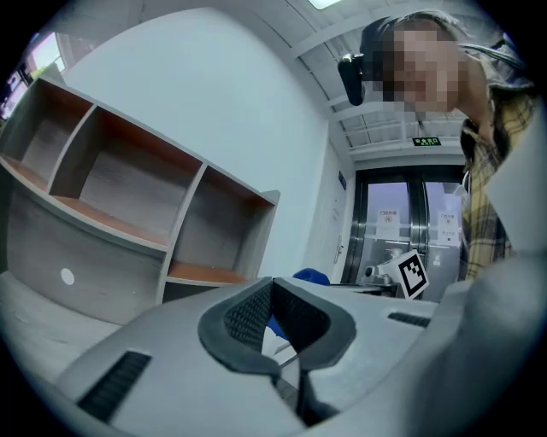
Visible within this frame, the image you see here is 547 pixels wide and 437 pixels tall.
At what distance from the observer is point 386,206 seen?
158.4cm

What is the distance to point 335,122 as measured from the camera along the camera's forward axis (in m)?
1.30

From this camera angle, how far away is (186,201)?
0.25m

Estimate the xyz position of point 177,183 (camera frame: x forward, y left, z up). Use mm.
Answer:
(329, 287, 101)

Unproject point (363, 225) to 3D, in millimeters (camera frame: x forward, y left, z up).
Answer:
(1747, -1390, -126)

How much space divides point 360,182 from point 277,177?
6.520 ft

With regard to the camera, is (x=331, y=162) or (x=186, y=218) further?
(x=331, y=162)

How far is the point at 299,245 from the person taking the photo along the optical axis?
791mm

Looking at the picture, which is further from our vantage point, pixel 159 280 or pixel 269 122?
pixel 269 122

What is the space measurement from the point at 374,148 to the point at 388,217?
102.3 centimetres

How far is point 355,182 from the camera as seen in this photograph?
6.151 ft

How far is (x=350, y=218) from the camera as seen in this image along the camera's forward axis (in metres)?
1.72

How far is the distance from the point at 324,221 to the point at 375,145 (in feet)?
5.07

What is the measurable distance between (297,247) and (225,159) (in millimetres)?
622

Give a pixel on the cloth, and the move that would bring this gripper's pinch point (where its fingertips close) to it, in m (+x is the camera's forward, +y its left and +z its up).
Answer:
(310, 276), offset (0.081, -0.052, -0.042)

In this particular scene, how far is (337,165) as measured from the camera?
1.31m

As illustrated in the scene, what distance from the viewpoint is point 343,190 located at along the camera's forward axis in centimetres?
149.5

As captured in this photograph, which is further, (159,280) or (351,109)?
(351,109)
